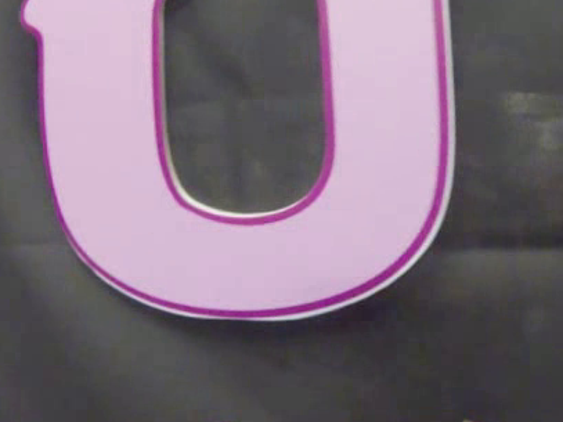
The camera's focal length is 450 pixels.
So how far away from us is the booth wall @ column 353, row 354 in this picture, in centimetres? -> 28.2
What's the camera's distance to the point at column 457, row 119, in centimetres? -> 24.9
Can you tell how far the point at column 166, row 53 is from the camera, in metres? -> 0.278
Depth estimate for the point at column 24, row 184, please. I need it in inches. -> 12.4
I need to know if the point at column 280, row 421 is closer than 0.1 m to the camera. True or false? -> False
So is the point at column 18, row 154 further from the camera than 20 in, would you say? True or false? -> False
